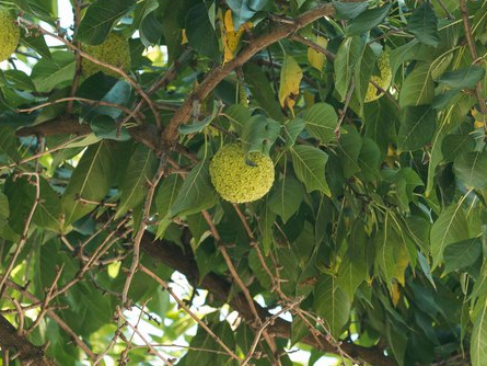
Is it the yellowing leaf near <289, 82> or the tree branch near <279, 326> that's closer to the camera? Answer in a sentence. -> Checking the yellowing leaf near <289, 82> against the tree branch near <279, 326>, the one with less depth is the yellowing leaf.
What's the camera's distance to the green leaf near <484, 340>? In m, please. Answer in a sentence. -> The camera sees the green leaf near <484, 340> at a depth of 2.229 m.
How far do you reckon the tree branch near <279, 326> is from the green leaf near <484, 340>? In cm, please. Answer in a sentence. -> Going straight from the tree branch near <279, 326> to the green leaf near <484, 340> covers 76.3 cm.
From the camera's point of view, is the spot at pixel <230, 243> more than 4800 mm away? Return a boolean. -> false
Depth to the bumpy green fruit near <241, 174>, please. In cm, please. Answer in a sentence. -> The bumpy green fruit near <241, 174> has a depth from the camera of 228.6 cm.
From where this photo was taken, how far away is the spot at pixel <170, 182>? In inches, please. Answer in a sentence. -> The estimated depth of the spot at pixel <170, 182> from the camera is 100.1 in.
